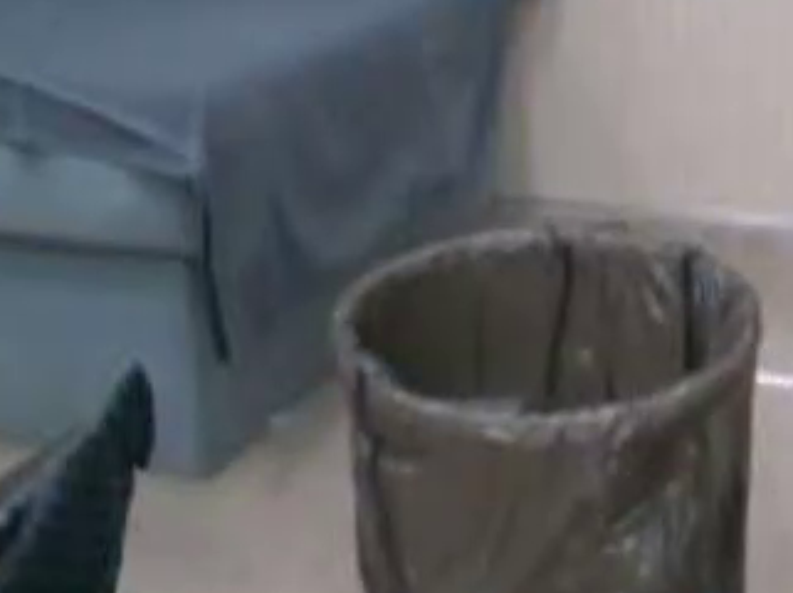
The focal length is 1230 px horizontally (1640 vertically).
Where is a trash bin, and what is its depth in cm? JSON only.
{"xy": [544, 379], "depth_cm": 83.0}
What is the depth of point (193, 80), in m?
1.096
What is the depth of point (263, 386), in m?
1.235
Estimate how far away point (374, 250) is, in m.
1.389
